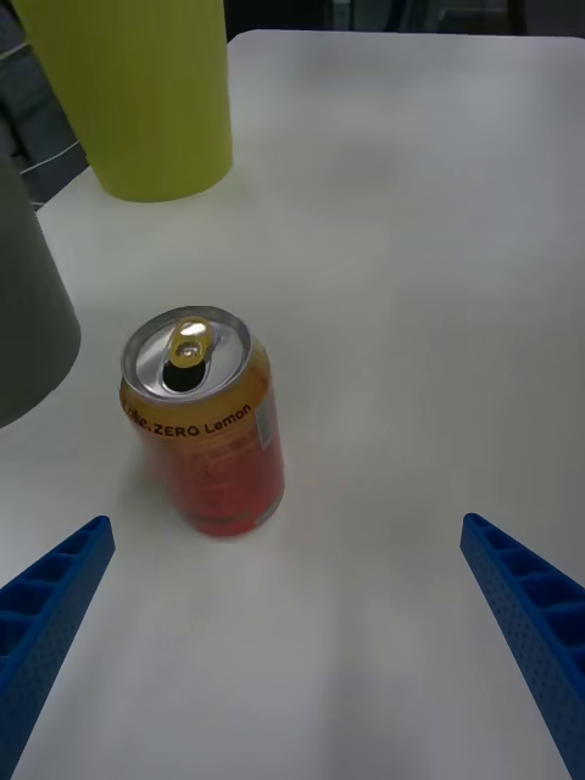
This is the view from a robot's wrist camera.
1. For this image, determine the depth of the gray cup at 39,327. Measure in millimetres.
328
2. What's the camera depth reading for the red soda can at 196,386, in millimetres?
189
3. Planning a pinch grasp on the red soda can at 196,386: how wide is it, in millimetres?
59
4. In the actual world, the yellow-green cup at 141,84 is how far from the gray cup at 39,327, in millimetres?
252
